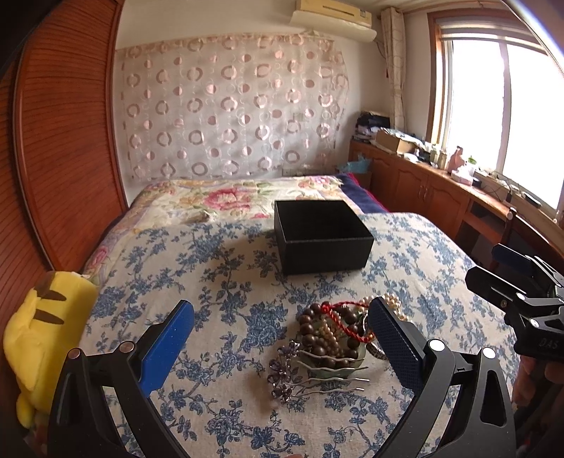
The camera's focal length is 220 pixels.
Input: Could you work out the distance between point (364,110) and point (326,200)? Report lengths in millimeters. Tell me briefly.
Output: Taking depth into account, point (364,110) and point (326,200) are 2248 millimeters apart.
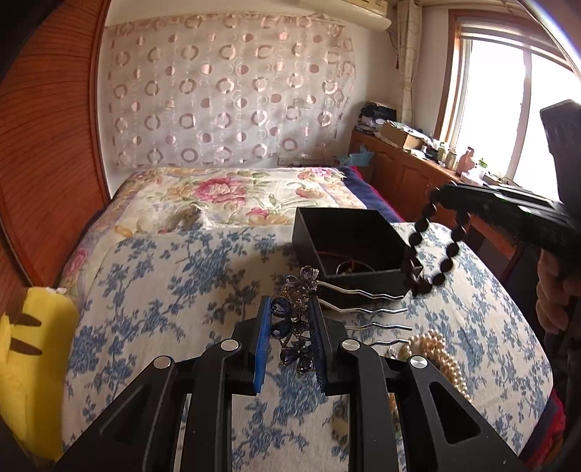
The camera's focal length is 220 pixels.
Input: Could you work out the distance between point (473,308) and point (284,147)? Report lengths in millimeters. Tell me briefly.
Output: Taking depth into account, point (473,308) and point (284,147) are 2059 millimeters apart.
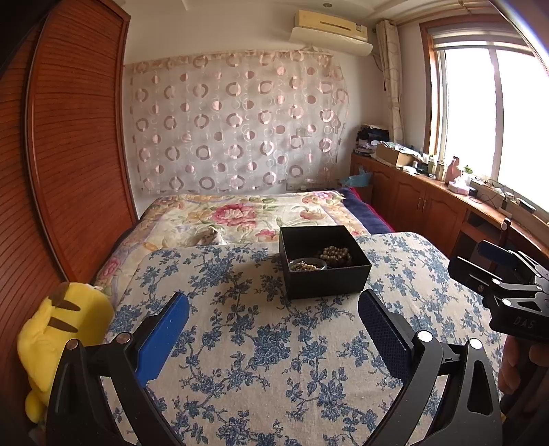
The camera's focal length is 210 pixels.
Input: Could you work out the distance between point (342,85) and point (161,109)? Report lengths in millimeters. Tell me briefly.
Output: Taking depth into account, point (342,85) and point (161,109) are 1893 millimeters apart.
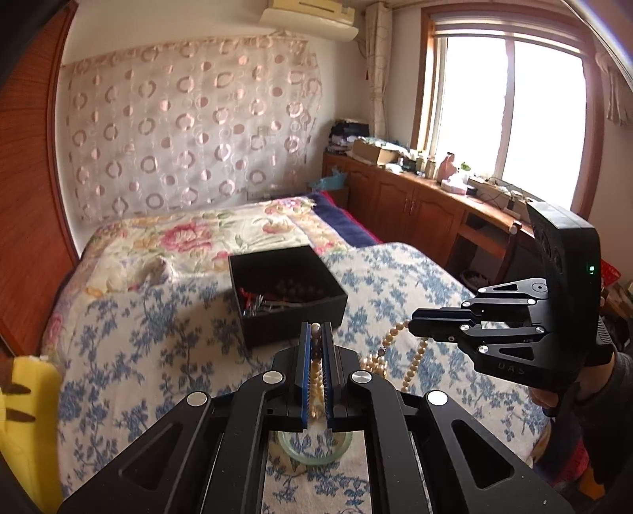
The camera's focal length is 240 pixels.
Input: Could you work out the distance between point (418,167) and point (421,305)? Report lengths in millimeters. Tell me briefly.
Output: Taking depth into account, point (418,167) and point (421,305) are 1697 millimeters apart.
